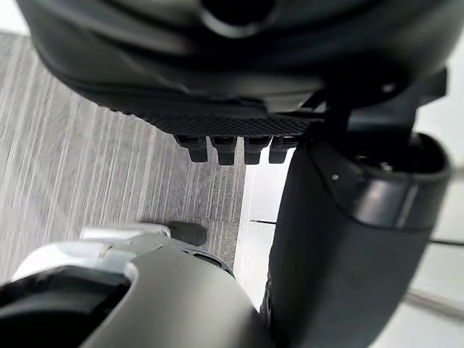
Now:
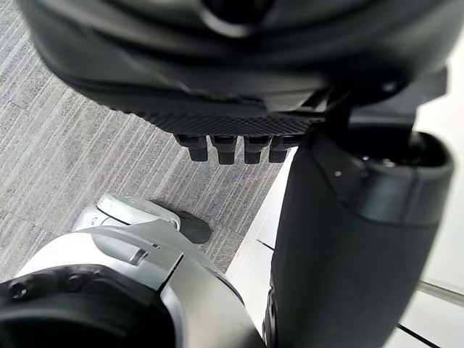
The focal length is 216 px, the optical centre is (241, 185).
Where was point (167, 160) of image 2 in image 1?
[136, 180]
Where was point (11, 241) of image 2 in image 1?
hidden
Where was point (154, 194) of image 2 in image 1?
[137, 216]
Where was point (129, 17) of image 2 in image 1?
on the gripper
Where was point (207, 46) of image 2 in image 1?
on the gripper
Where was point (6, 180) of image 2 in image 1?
out of view
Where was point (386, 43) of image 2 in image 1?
on the gripper
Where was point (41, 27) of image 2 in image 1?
on the gripper
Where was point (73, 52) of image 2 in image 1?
on the gripper
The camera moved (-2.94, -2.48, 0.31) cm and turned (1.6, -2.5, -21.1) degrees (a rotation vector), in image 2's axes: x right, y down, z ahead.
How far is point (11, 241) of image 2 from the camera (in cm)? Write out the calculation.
Match in image 1: hidden, so can't triangulate
Depth by eye ≈ 53.7 cm
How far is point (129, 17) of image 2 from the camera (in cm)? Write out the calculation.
Match in image 1: it moves with the camera, so can't triangulate
Depth by eye ≈ 3.9 cm
